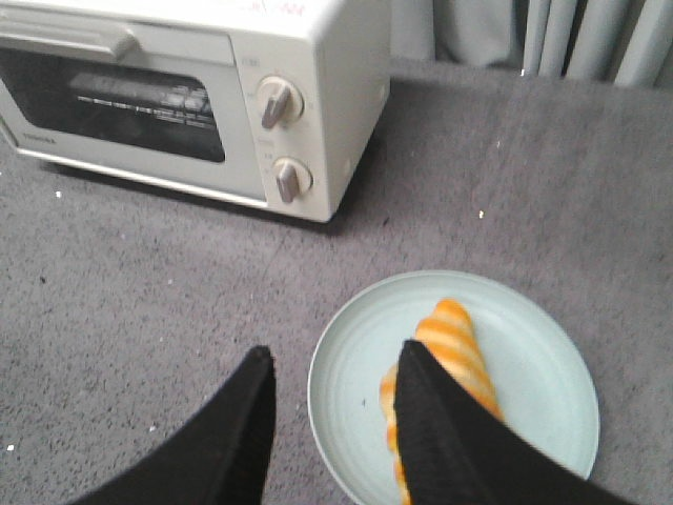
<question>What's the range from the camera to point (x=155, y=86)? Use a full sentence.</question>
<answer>The depth of point (x=155, y=86) is 0.429 metres.</answer>
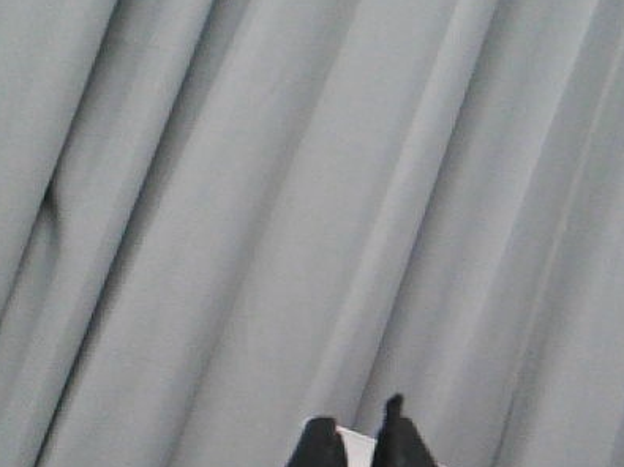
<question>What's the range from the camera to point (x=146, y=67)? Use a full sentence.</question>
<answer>The depth of point (x=146, y=67) is 0.708 metres.</answer>
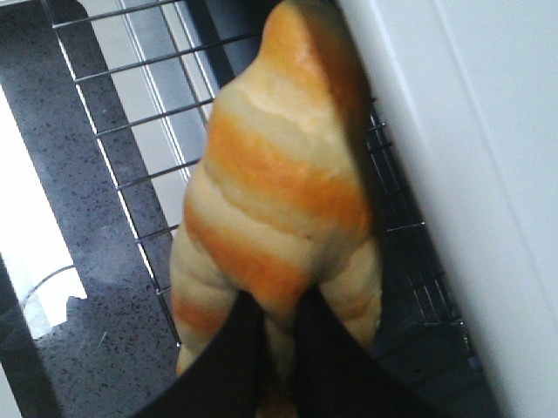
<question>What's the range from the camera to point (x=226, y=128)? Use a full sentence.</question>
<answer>The depth of point (x=226, y=128) is 0.107 metres.</answer>
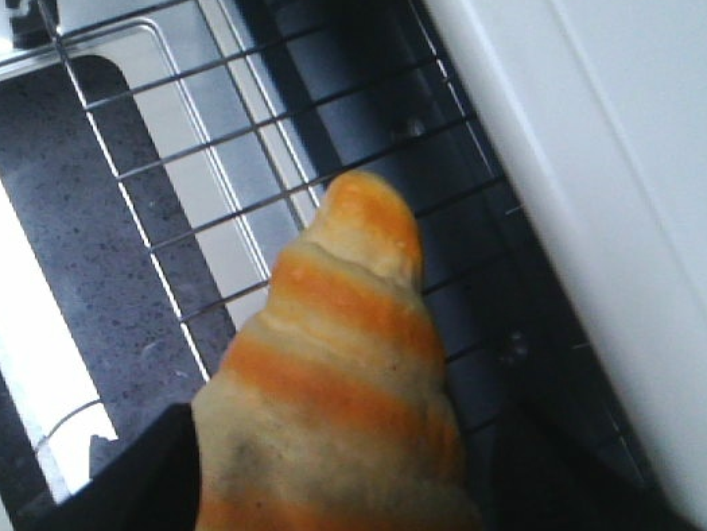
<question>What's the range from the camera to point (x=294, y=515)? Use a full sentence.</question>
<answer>The depth of point (x=294, y=515) is 0.132 metres.</answer>
